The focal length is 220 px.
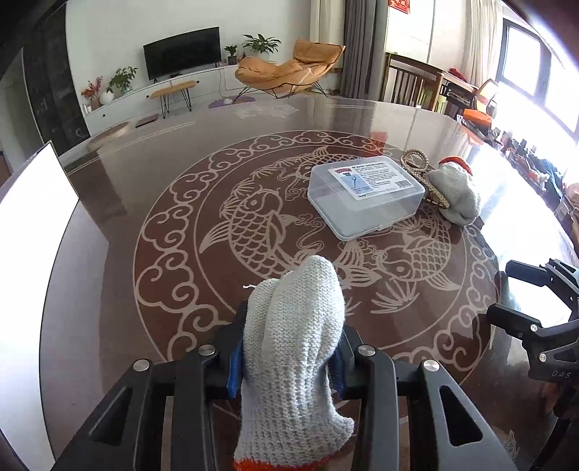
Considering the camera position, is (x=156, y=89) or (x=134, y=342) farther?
(x=156, y=89)

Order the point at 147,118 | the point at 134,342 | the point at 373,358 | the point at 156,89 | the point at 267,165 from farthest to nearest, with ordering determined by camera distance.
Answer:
the point at 147,118 → the point at 156,89 → the point at 267,165 → the point at 134,342 → the point at 373,358

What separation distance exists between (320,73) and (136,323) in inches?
81.85

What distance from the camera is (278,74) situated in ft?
4.14

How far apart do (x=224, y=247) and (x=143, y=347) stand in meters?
0.09

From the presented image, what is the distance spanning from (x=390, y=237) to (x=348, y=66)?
2.78 metres

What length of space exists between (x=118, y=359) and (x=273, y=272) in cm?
12.6

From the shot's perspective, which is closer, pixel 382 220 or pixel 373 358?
pixel 373 358

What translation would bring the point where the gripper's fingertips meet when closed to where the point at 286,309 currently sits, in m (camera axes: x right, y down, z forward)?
(0.001, -0.010, -0.038)

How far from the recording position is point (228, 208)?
7.37 inches

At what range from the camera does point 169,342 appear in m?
0.12

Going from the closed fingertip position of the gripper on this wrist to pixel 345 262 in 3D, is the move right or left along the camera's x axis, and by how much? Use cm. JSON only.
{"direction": "right", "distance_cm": 4.4}

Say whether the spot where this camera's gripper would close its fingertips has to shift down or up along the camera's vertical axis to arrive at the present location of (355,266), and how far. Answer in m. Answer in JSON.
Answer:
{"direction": "up", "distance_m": 0.024}

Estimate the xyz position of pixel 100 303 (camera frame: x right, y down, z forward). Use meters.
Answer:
(-0.143, 0.041, 0.128)

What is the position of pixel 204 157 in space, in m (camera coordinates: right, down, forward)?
(-0.096, -0.114, 0.243)

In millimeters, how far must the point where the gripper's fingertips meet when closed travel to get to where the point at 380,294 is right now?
66

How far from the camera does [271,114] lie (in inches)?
13.09

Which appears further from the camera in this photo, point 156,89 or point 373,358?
point 156,89

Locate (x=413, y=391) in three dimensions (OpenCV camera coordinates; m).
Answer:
(0.049, 0.053, 0.061)

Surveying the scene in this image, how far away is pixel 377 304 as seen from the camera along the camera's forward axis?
134 mm

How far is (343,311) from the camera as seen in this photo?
0.314 ft

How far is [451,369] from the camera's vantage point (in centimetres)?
10.2

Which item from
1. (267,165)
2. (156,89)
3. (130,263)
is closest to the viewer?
(130,263)

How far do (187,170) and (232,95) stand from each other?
8.474 ft

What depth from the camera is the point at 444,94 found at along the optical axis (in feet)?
4.56

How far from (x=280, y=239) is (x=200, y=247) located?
61mm

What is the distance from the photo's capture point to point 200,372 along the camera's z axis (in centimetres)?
6.6
